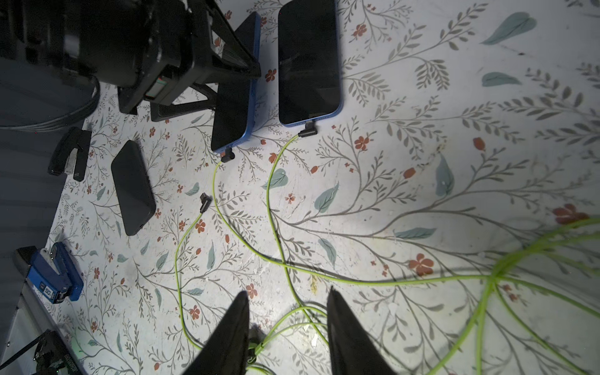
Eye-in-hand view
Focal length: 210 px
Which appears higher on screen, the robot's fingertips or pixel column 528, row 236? Pixel column 528, row 236 is higher in the frame.
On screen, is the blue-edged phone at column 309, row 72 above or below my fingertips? In the image, the blue-edged phone at column 309, row 72 is above the fingertips.
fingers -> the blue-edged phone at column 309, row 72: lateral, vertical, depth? The fingertips need to go 0.7 inches right, 3.4 inches up and 7.5 inches forward.
